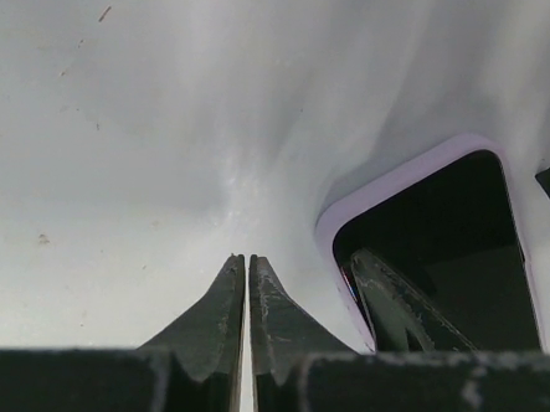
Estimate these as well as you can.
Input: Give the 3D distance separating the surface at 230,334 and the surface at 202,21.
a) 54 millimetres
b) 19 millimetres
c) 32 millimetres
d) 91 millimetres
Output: d
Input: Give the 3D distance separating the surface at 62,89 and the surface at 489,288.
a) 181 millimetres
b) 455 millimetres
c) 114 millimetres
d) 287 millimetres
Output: a
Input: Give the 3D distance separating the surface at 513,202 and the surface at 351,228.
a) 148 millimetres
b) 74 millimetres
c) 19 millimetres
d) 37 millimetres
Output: b
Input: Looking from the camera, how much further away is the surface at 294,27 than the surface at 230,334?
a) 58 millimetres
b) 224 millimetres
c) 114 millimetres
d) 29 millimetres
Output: a
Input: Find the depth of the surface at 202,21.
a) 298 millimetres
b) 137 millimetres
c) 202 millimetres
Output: b
